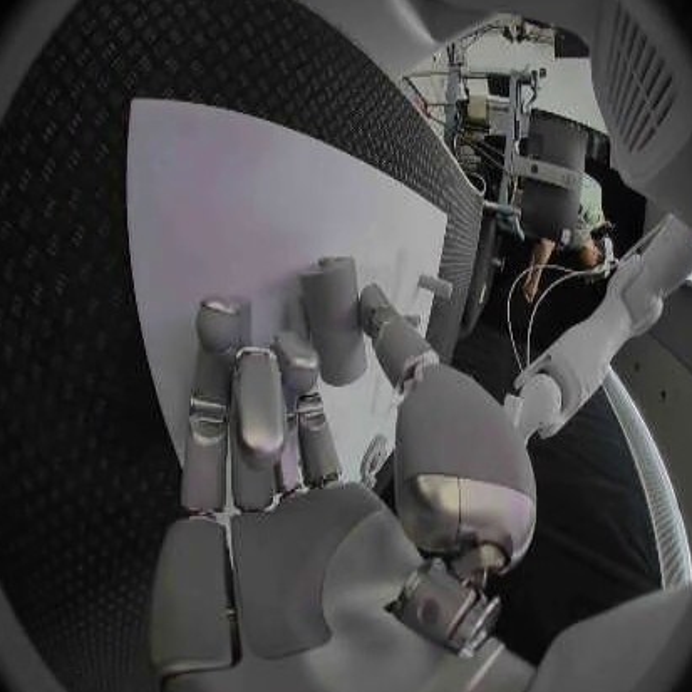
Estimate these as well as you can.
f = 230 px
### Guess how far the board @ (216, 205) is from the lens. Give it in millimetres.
The camera is 88 mm from the board @ (216, 205).

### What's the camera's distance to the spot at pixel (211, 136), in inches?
I'd say 2.9 in.

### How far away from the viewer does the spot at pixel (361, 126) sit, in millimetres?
It's roughly 139 mm from the lens.

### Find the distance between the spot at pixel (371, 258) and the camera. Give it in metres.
About 0.192 m from the camera.

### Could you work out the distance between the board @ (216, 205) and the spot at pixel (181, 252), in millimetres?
Just about 24 mm.

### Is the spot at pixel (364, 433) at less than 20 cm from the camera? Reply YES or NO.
NO

